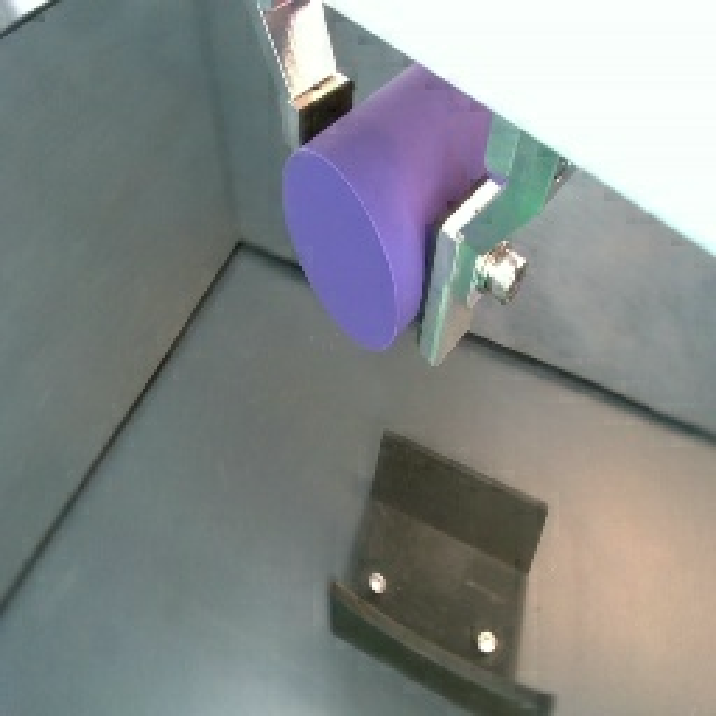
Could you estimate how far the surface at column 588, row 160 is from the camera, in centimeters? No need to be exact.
approx. 7 centimeters
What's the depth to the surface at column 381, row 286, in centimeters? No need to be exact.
approx. 12 centimeters
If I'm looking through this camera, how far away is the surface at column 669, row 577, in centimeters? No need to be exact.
approx. 31 centimeters
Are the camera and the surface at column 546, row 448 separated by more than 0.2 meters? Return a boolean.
true
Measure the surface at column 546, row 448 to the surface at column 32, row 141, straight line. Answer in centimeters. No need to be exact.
approx. 44 centimeters
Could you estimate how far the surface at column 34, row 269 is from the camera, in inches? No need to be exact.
approx. 13 inches
